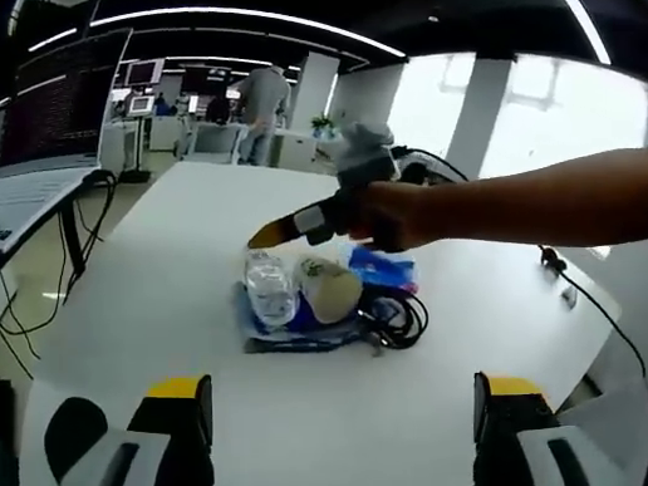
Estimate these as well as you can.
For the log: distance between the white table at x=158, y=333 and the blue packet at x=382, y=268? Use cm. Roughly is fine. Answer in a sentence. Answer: Measured in 3D, the distance from the white table at x=158, y=333 to the blue packet at x=382, y=268 is 37cm.
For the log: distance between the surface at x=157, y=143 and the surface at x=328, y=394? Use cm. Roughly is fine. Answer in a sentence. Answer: Measured in 3D, the distance from the surface at x=157, y=143 to the surface at x=328, y=394 is 557cm.
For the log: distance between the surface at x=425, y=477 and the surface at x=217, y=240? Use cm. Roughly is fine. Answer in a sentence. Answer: Measured in 3D, the distance from the surface at x=425, y=477 to the surface at x=217, y=240 is 48cm.
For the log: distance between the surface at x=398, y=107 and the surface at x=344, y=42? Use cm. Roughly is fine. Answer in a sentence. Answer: Measured in 3D, the distance from the surface at x=398, y=107 to the surface at x=344, y=42 is 183cm.
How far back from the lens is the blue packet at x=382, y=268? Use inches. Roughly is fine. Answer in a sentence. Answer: The blue packet at x=382, y=268 sits 18in from the camera.
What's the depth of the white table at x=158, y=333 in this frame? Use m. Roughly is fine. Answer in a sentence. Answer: From the lens, the white table at x=158, y=333 is about 0.25m away.
